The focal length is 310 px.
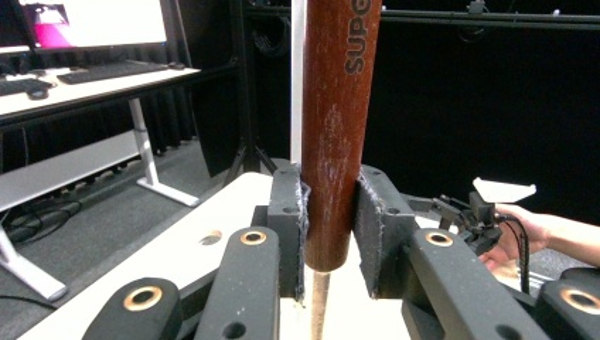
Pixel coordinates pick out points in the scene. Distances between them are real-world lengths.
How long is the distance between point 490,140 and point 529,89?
0.228 metres

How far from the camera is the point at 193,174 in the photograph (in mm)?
2149

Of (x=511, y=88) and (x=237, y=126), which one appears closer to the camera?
(x=511, y=88)

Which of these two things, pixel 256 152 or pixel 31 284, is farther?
pixel 256 152

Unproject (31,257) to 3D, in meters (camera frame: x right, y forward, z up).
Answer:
(-1.266, 1.438, -0.409)

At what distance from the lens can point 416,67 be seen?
49.63 inches

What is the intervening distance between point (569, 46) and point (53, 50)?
203.4cm

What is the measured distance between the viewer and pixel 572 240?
481 mm

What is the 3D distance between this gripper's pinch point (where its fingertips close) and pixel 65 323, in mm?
496

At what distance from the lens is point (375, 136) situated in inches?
57.47

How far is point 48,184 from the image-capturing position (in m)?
1.493

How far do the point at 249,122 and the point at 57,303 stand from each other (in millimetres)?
1156

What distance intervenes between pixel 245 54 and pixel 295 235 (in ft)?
5.281

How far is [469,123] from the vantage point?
1.258 meters

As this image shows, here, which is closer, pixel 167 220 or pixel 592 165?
pixel 592 165

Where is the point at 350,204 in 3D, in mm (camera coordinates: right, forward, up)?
(15, 94, -11)

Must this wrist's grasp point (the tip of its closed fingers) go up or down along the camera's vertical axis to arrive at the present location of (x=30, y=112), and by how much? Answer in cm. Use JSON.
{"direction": "up", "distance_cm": 18.1}

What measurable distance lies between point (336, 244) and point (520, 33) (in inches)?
52.61

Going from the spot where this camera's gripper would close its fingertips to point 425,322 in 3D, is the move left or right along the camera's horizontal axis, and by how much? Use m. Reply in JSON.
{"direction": "right", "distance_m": 0.018}

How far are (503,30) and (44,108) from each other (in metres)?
1.556

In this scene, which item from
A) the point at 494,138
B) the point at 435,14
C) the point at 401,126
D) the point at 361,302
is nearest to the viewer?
the point at 361,302

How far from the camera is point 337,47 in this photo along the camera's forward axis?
0.247ft

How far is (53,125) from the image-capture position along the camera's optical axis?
5.205ft

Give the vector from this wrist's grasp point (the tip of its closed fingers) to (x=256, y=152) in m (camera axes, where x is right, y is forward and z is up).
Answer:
(-0.257, 1.646, 0.111)

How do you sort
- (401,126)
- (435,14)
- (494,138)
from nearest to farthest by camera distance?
(435,14)
(494,138)
(401,126)

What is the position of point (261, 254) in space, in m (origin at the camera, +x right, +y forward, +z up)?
(-0.008, 0.064, -0.018)

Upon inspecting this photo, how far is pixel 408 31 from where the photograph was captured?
122.6cm
